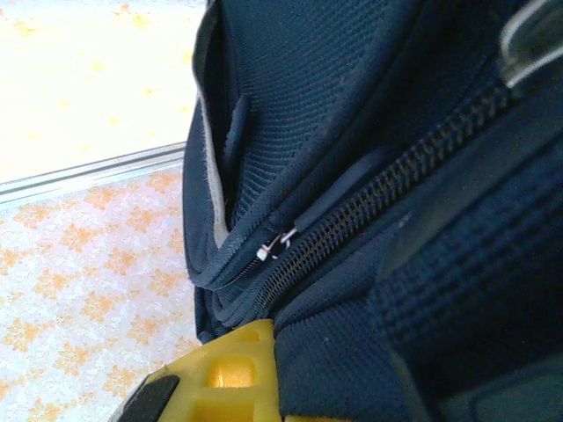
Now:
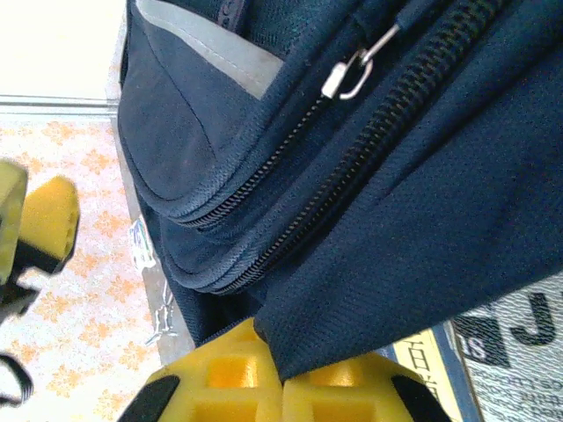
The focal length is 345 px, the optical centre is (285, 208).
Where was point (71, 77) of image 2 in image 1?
[163, 127]
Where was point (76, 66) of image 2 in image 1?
[166, 115]
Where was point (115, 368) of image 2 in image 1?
hidden
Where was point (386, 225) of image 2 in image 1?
moved
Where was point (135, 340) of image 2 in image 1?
hidden
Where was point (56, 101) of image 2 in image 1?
[153, 152]
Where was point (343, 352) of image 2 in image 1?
on the gripper
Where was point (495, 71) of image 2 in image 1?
moved
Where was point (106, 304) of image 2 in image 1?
hidden
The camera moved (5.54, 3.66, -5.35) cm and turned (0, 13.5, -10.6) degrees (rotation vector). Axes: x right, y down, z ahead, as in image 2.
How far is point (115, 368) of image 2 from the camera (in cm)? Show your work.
In image 1: hidden, so can't triangulate
Depth by eye ≈ 68.7 cm
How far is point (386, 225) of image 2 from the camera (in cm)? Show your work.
In image 1: it moved, so can't triangulate
Depth by eye ≈ 7.1 cm
